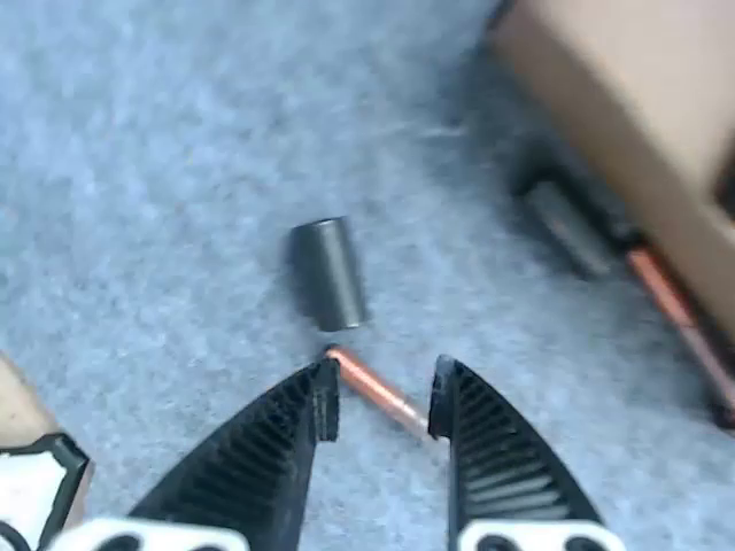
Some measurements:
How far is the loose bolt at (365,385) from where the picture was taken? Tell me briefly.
The depth at the loose bolt at (365,385) is 17.0 centimetres.
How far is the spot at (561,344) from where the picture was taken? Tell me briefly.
The depth at the spot at (561,344) is 17.5 centimetres.
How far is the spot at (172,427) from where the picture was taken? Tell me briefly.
The depth at the spot at (172,427) is 18.0 centimetres.
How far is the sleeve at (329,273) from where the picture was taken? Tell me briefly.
The depth at the sleeve at (329,273) is 15.8 centimetres.
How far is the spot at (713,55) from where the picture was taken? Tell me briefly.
The depth at the spot at (713,55) is 16.1 centimetres.
